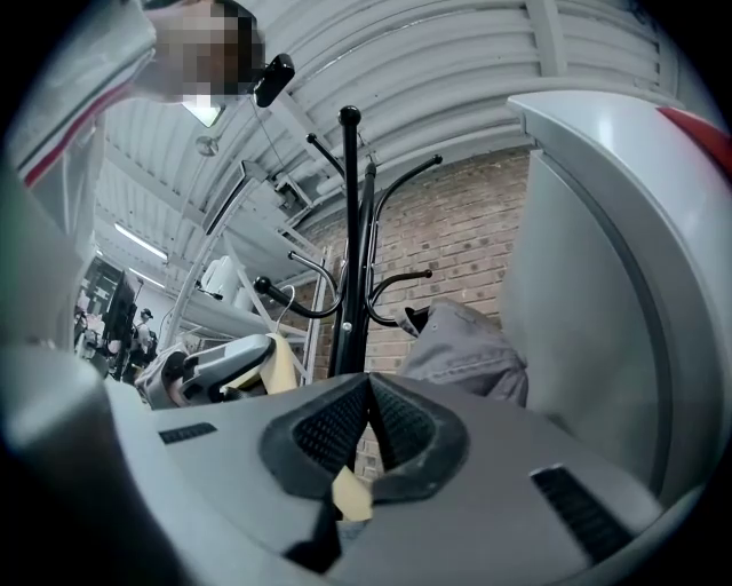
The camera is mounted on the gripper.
| the surface at 427,172 distance from viewpoint (millimetres) | 1080 |
| deeper of the surface at 434,307 and the surface at 403,255 | surface at 403,255 |
| nearer the camera, the surface at 293,149 or the surface at 341,305 | surface at 341,305 |
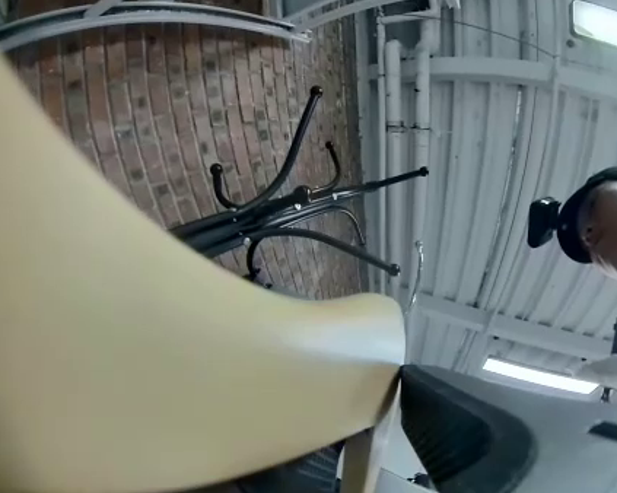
| the surface at 506,238 distance from viewpoint (millimetres) | 1222 |
| deeper of the surface at 237,241 and the surface at 342,260 | surface at 342,260 |
| nearer the camera, the surface at 444,325 or the surface at 196,212 | surface at 196,212 |
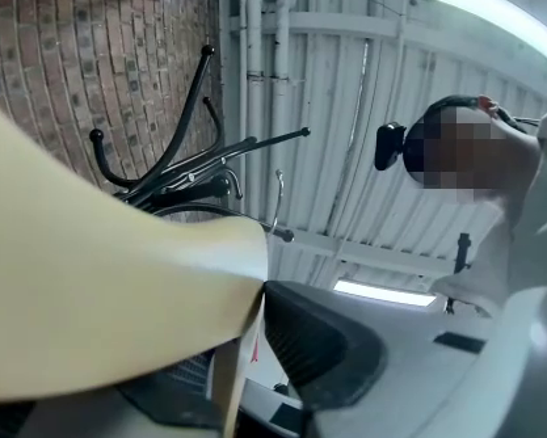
| the surface at 369,210 distance from viewpoint (millimetres) | 1916 |
| deeper of the surface at 137,192 and the surface at 259,190 | surface at 259,190 |
| nearer the camera, the surface at 386,287 or the surface at 108,92 | surface at 108,92 |
